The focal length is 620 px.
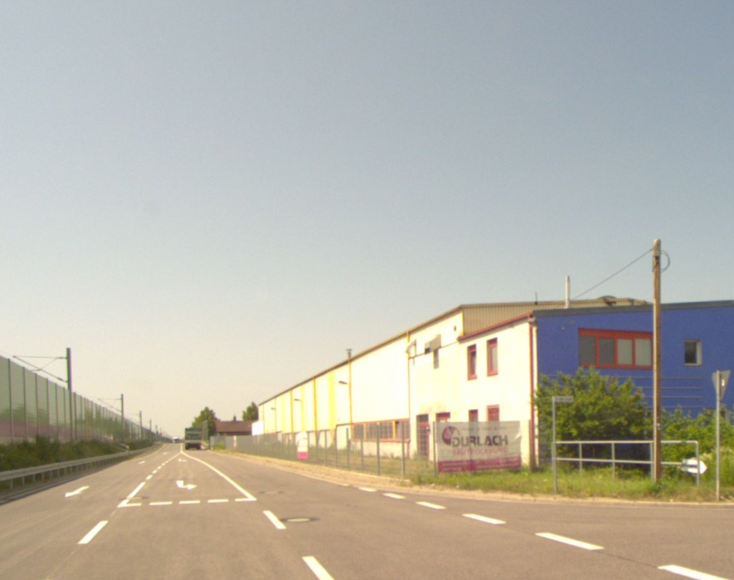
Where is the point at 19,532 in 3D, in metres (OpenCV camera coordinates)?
(-6.96, 4.89, 12.76)

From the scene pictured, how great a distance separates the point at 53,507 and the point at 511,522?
13.1 m

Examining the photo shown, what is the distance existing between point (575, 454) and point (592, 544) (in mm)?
13556

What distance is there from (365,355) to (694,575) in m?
43.8

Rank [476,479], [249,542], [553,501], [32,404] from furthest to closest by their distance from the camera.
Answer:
[32,404]
[476,479]
[553,501]
[249,542]

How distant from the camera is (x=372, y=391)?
156ft

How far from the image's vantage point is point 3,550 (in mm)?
10318

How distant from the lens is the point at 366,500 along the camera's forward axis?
54.5 ft

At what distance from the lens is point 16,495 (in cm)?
2275

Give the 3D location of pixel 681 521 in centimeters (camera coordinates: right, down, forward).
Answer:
(664, 469, 1160)

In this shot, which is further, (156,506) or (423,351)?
(423,351)

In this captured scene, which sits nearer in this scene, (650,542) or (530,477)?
(650,542)

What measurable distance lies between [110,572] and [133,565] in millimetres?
410

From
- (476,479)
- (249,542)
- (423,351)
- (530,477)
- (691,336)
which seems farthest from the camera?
(423,351)

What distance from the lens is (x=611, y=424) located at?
21.5 m

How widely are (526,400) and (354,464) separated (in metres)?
9.03

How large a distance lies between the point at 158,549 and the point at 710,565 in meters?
8.15

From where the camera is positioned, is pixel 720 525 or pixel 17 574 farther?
pixel 720 525

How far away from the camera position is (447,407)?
32841 millimetres

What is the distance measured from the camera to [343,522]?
12.0 meters

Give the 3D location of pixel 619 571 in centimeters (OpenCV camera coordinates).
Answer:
(319, 346, 693)

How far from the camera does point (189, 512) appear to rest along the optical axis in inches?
569

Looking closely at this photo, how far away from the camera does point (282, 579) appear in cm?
703
